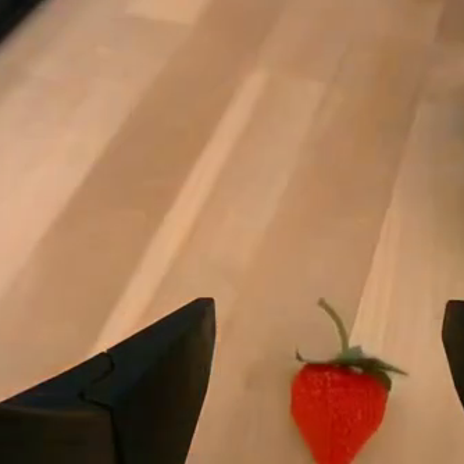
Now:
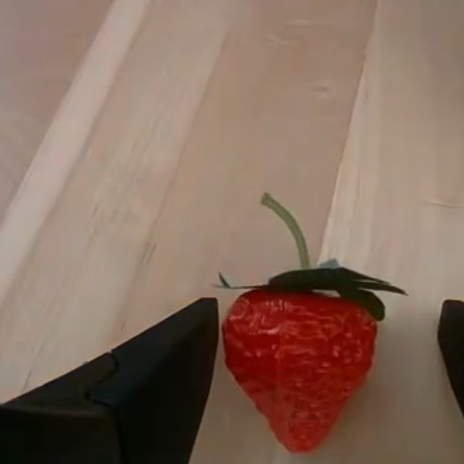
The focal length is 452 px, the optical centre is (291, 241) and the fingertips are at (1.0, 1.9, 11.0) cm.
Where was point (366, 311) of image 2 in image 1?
[380, 385]
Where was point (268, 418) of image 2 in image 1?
[316, 448]
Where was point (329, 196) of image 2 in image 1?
[358, 299]
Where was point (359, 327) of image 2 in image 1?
[375, 394]
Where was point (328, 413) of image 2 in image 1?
[357, 449]
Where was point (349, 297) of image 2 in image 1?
[370, 374]
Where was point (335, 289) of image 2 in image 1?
[361, 368]
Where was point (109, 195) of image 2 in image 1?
[203, 279]
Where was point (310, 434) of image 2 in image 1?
[343, 461]
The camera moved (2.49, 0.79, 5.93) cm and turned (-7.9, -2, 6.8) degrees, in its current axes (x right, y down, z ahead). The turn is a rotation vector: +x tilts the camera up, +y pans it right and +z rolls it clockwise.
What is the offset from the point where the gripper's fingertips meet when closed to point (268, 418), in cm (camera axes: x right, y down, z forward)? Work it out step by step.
Match in image 1: (316, 448)
Lens distortion: small
Without the rotation = (316, 448) rotated by (7.9, 2, -6.8) degrees = (350, 372)
Shift in x = 350 - 268 = 82 px
Pixels from centre = 350 - 291 = 59 px
Depth = (focal length * move right - pixels from centre * move ahead) / shift = (452 * 2.49 - 59 * 5.93) / 82 = (1125.48 - 349.87) / 82 = 775.61 / 82 = 9.5 cm
Right of the camera = (x - centre x) * depth / focal length = (268 - 291) * 9.5 / 452 = -0.5 cm
Down from the camera = (y - centre y) * depth / focal length = (418 - 241) * 9.5 / 452 = 3.7 cm
Offset = (right, down, depth) - fingertips = (-0.5, 3.7, 9.5) - (1.0, 1.9, 11.0) = (-1.5, 1.8, -1.5) cm
Is that point where the fingertips would close? maybe
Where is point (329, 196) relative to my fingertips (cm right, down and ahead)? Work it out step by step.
Match in image 1: (358, 299)
Lens distortion: small
Without the rotation = (358, 299) rotated by (7.9, 2, -6.8) degrees = (376, 227)
Shift in x = 376 - 329 = 47 px
Pixels from centre = 376 - 291 = 85 px
Depth = (focal length * move right - pixels from centre * move ahead) / shift = (452 * 2.49 - 85 * 5.93) / 47 = (1125.48 - 504.05) / 47 = 621.43 / 47 = 13.2 cm
Right of the camera = (x - centre x) * depth / focal length = (329 - 291) * 13.2 / 452 = 1.1 cm
Down from the camera = (y - centre y) * depth / focal length = (196 - 241) * 13.2 / 452 = -1.3 cm
Offset = (right, down, depth) - fingertips = (1.1, -1.3, 13.2) - (1.0, 1.9, 11.0) = (0.1, -3.2, 2.2) cm
Is that point where the fingertips would close? no
